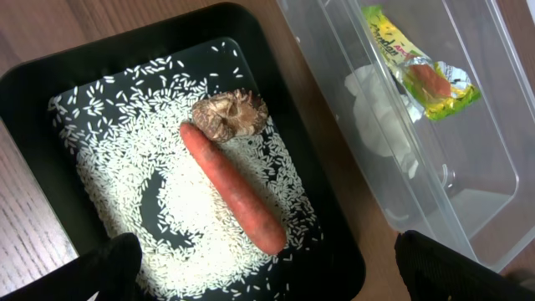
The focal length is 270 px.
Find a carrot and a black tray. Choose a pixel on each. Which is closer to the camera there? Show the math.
Carrot: at (262, 228), depth ≈ 22.4 cm
Black tray: at (75, 67), depth ≈ 19.5 cm
Compare the depths: 19.5 < 22.4
Closer: black tray
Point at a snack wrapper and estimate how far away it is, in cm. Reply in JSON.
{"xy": [435, 82], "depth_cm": 23.0}
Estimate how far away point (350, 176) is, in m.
0.286
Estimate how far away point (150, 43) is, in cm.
21.4
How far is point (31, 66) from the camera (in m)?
0.174
